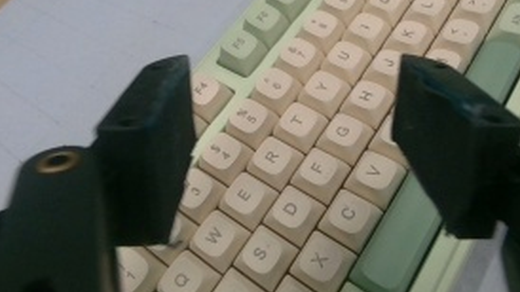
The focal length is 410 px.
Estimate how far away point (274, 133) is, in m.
0.17
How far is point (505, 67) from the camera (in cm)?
16.5
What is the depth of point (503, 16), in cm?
17.8
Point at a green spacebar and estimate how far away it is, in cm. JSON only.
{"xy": [386, 268], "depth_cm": 13.6}
